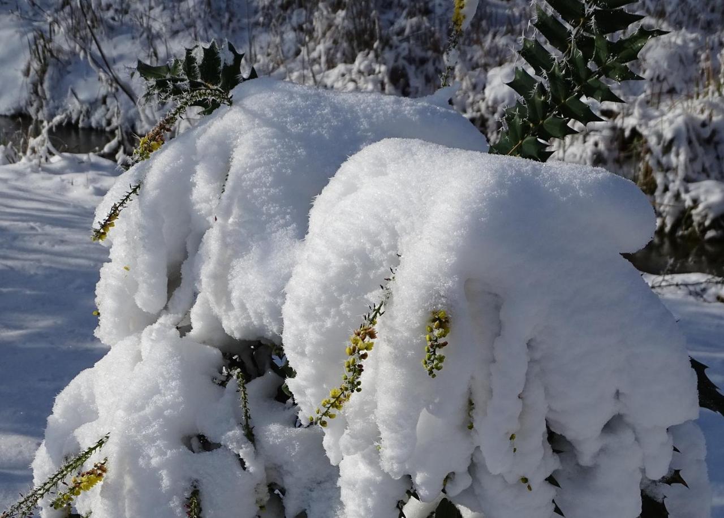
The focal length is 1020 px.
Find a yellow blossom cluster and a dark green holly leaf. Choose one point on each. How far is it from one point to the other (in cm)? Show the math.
Yellow blossom cluster: at (435, 341), depth ≈ 95.8 cm
Dark green holly leaf: at (634, 44), depth ≈ 128.0 cm
Gap across the image ≈ 44.2 cm
Depth gap = 128.0 - 95.8 = 32.2 cm
Distance = √(gap across the image² + depth gap²) = √(44.2² + 32.2²) = 54.7 cm
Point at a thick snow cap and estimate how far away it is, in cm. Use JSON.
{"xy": [244, 203], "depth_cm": 117.7}
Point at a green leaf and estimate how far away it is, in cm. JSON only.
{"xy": [613, 20], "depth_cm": 131.3}
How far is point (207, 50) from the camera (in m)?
1.37
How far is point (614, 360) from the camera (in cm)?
102.0
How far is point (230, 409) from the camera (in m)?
1.20
